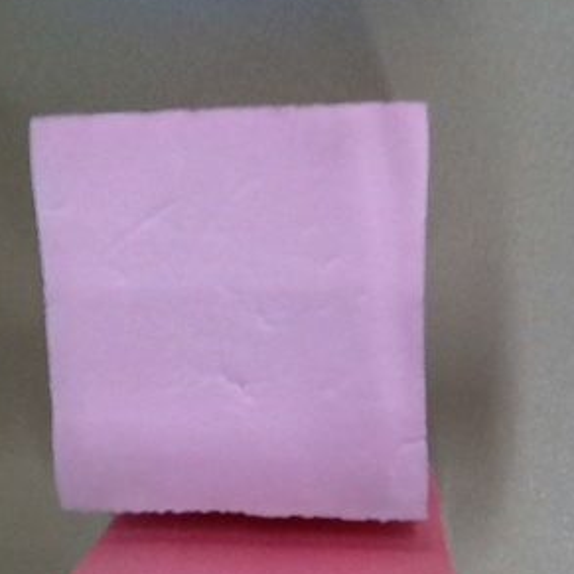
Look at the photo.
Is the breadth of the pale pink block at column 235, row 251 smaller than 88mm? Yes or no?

yes

